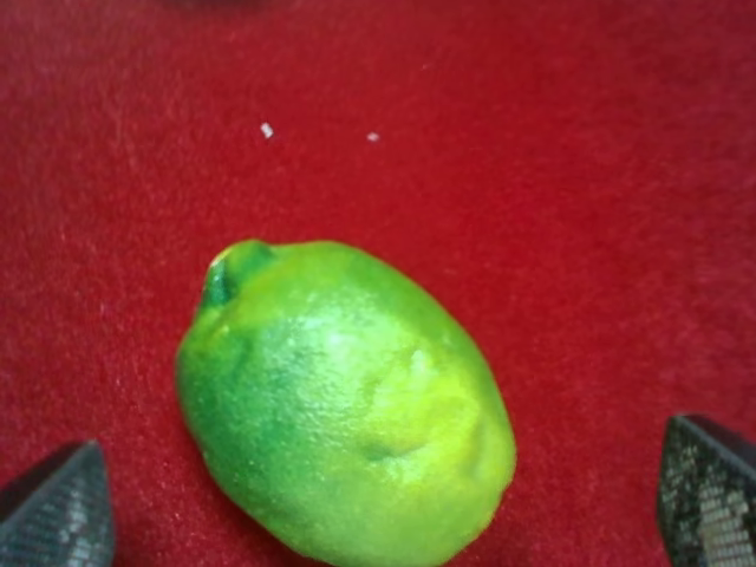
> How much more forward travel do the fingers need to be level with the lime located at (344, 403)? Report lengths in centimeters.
1.5 centimeters along the approach axis.
